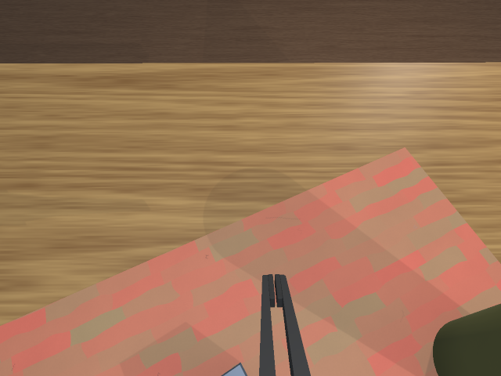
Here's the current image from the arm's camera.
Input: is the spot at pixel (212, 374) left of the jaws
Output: Yes.
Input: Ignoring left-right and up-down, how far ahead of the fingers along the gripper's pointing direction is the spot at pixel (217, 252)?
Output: 6.1 cm.
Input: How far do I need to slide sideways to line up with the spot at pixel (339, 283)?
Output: 4.8 cm to the right.
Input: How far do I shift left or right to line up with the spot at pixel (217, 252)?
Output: 3.5 cm to the left.
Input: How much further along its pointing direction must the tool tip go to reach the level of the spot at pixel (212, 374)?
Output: 0.7 cm.
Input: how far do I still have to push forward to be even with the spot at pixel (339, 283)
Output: 4.6 cm.
